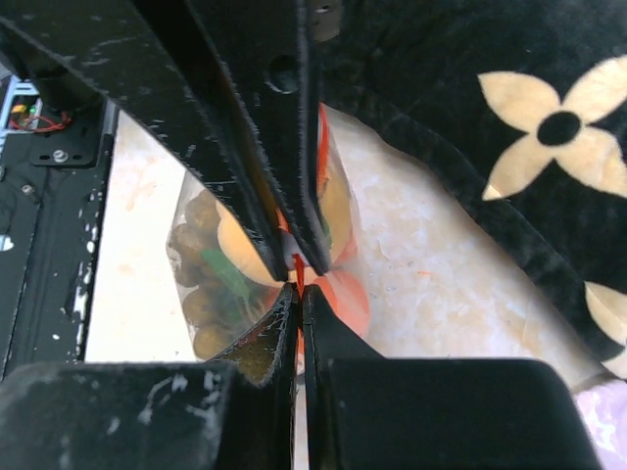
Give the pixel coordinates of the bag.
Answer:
(211, 284)

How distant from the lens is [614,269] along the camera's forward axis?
1.133 feet

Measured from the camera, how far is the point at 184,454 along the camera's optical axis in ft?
0.10

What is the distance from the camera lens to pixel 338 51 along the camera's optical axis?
0.41 m

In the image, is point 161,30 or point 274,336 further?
point 274,336

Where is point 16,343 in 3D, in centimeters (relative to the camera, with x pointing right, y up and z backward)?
(-28.4, -10.0, -36.2)

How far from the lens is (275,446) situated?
5.9 centimetres

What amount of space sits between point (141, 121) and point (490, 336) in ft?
1.38

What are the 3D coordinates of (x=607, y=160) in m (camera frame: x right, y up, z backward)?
(0.258, 0.068, -0.332)

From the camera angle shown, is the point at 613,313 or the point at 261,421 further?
the point at 613,313

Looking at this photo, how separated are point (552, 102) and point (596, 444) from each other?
321mm

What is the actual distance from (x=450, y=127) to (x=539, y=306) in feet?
0.74

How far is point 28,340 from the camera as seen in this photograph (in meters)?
0.36

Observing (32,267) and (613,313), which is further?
(32,267)

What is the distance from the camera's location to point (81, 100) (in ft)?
1.49

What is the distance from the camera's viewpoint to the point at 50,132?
445mm

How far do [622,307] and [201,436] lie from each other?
0.43 metres

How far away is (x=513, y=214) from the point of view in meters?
0.39
